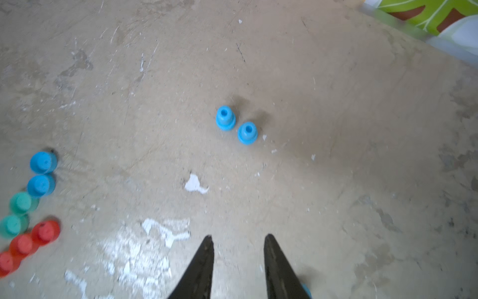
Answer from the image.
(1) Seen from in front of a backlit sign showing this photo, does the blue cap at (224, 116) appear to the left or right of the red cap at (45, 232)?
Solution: right
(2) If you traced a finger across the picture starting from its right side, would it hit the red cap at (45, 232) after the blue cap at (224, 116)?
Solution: yes
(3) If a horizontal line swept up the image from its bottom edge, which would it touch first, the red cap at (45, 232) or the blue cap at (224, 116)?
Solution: the red cap
